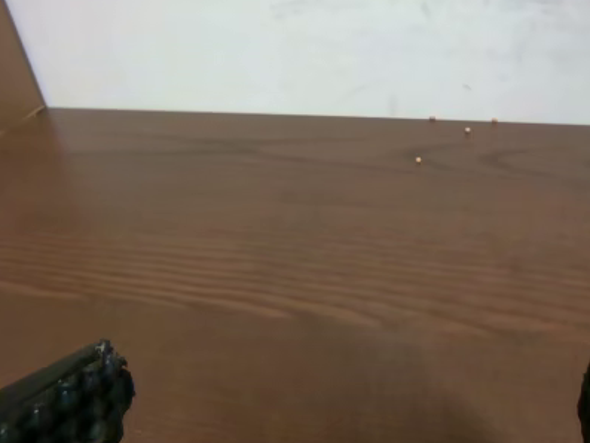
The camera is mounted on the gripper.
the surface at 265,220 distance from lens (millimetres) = 434
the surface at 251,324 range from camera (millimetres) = 331
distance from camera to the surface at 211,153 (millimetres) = 558
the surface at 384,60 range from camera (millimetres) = 561
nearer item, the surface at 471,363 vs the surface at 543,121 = surface at 471,363
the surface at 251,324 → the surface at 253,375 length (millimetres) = 42
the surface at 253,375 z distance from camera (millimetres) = 296
